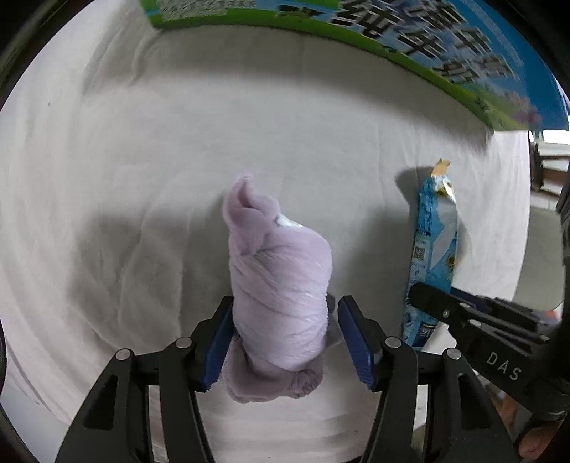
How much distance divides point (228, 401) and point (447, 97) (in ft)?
0.80

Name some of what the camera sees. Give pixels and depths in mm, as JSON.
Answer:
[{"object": "white sheet", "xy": [143, 178], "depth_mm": 74}]

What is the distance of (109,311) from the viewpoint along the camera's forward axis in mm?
79

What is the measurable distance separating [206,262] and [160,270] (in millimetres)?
22

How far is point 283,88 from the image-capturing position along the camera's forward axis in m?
0.08

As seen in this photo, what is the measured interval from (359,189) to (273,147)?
4.2 cm

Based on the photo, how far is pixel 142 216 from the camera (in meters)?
0.08

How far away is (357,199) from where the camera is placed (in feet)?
0.31

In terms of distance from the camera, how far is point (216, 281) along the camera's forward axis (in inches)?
3.47

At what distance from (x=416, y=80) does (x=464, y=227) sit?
0.10 meters

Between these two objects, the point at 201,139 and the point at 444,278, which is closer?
the point at 201,139

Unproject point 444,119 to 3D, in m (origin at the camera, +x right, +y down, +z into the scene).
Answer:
(0.102, -0.079, 0.096)

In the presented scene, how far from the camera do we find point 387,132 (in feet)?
0.30

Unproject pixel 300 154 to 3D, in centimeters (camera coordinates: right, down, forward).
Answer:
(0.6, -3.6, 8.5)

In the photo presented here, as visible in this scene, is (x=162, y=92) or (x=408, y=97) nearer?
(x=162, y=92)

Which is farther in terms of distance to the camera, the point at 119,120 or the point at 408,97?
the point at 408,97

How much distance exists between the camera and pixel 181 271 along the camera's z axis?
0.08 meters

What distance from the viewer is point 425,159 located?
9.8cm
